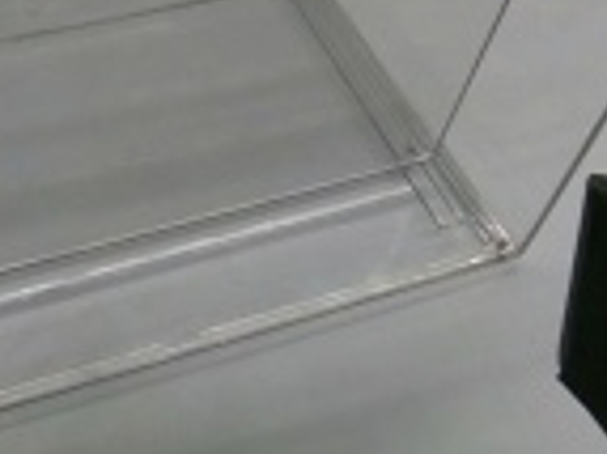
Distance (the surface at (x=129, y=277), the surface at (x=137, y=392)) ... 26 millimetres
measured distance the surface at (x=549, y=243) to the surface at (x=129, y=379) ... 101 millimetres
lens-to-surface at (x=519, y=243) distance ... 219 millimetres
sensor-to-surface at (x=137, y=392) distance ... 182 millimetres
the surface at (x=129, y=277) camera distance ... 196 millimetres
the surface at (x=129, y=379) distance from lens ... 183 millimetres
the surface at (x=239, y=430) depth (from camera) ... 182 millimetres
